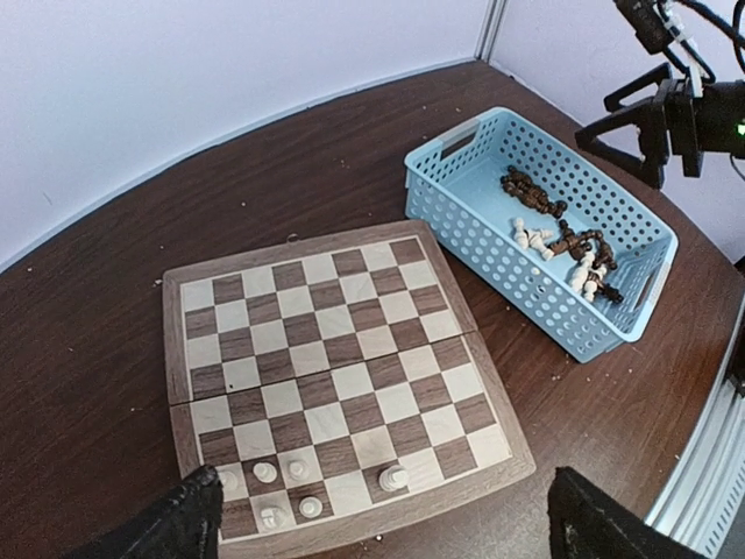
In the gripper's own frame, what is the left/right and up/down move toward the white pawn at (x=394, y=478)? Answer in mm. Move 5mm to the right and 158mm down.
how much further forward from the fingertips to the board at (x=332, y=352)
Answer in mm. I'd say 221mm.
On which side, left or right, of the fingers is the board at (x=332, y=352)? Hmm, left.
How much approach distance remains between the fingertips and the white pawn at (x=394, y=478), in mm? The white pawn at (x=394, y=478): 131mm.
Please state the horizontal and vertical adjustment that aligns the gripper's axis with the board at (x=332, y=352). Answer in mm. It's 48mm to the left and 100mm down in the gripper's frame.
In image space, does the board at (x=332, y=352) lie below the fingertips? No.
